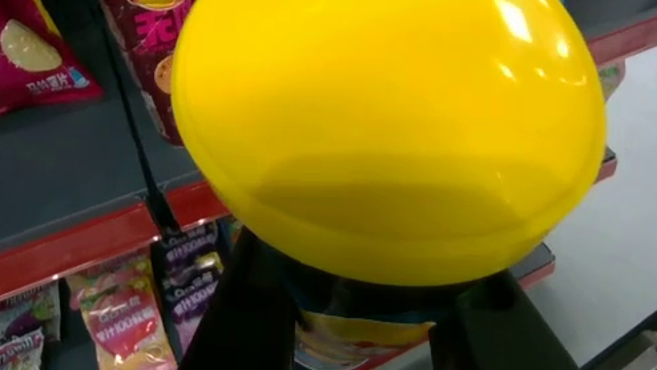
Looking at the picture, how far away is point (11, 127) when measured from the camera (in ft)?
1.405

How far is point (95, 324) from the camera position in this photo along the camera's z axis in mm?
674

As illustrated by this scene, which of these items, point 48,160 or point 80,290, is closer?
point 48,160

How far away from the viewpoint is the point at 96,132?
42.0cm

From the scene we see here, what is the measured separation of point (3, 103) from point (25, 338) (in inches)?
16.75

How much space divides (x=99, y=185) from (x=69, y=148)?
0.215 ft

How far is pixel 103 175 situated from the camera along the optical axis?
38.4 cm

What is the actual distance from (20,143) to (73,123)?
51 millimetres

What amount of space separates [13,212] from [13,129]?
0.368 ft

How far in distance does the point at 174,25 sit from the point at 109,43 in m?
0.249

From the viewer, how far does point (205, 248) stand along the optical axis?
771 millimetres

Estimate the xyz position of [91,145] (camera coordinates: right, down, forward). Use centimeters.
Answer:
(-22.6, -3.7, 40.9)

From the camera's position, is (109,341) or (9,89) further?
(109,341)

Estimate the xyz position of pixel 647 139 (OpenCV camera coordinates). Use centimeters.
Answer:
(120.0, -17.2, 164.2)

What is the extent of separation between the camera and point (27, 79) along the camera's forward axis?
414 mm

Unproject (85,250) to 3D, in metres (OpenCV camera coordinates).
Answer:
(-0.204, 0.056, 0.361)

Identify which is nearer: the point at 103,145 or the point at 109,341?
the point at 103,145

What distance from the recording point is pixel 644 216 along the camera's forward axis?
145.9 cm

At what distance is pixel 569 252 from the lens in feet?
4.473

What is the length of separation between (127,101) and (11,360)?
0.484 metres

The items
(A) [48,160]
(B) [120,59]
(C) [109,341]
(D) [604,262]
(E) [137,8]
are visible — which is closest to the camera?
(E) [137,8]

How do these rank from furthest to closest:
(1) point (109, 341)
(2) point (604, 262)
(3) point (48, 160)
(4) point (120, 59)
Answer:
(2) point (604, 262) → (1) point (109, 341) → (4) point (120, 59) → (3) point (48, 160)

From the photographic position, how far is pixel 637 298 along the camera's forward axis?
4.252 feet
